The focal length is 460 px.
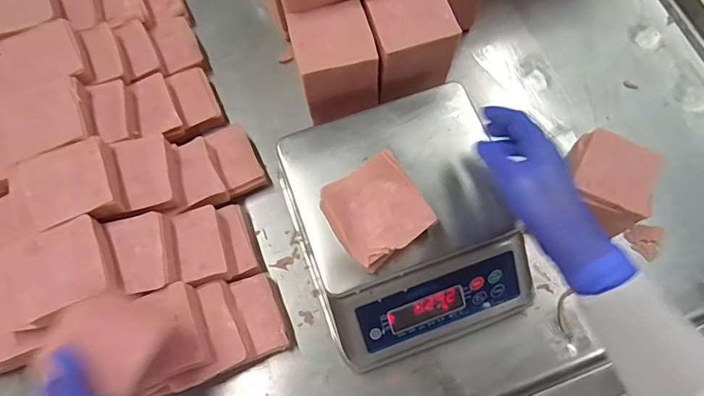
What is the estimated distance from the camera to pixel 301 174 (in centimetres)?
50.4

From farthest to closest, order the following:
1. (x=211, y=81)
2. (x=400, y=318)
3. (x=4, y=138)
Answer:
(x=211, y=81) → (x=4, y=138) → (x=400, y=318)

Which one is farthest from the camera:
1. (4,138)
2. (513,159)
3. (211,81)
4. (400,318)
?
(211,81)

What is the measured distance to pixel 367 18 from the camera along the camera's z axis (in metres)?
0.532

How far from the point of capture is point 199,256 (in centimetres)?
53.5

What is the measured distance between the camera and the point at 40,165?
0.527 m

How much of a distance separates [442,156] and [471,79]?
0.775ft

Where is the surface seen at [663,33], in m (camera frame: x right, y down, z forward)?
(0.473, -0.250, 0.704)

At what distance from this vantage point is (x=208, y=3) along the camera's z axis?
2.460 feet

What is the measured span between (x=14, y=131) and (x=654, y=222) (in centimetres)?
81.0

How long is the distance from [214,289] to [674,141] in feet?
2.099

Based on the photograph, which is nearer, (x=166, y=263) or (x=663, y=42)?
(x=166, y=263)

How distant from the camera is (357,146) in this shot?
513 mm

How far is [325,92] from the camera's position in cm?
53.9

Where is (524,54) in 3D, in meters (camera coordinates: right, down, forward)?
(0.258, -0.215, 0.696)

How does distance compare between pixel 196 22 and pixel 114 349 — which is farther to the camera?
pixel 196 22

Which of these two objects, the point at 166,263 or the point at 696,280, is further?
the point at 696,280

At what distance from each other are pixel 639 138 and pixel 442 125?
0.333 meters

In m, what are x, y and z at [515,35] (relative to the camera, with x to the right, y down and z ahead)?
(0.250, -0.248, 0.712)

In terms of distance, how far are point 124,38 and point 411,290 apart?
0.523 m

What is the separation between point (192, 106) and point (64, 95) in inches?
5.99

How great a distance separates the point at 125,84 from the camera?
62.3 centimetres

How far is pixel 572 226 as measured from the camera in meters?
0.365
